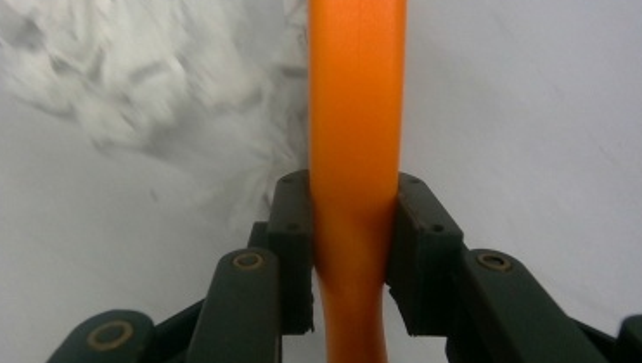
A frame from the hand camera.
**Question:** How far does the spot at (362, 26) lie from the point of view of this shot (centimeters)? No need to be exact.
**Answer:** 8 centimeters

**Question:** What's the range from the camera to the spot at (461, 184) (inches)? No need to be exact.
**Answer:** 6 inches

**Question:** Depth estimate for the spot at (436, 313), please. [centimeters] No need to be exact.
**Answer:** 8 centimeters

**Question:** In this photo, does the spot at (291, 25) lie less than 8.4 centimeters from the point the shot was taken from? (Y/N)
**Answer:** N

